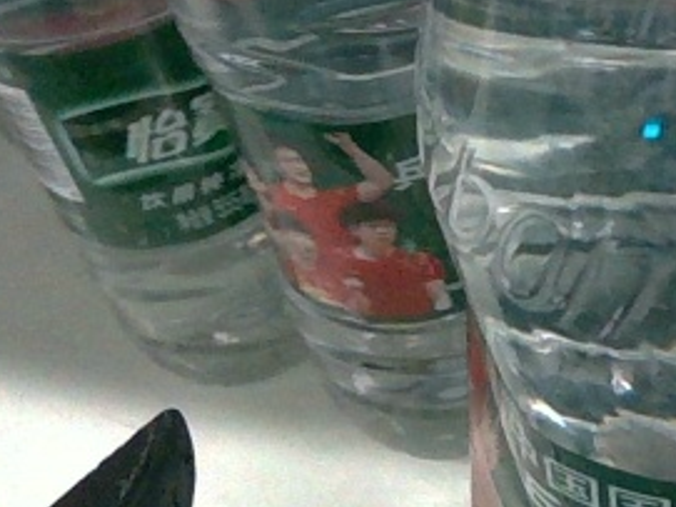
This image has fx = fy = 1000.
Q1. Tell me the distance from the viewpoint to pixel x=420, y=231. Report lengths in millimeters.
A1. 180

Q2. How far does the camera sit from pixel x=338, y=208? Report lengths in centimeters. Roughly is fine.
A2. 18

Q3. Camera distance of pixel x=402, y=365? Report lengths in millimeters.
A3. 216

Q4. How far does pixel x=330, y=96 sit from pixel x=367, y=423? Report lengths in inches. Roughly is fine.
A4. 4

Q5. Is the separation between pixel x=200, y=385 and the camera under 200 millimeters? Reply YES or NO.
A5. NO.

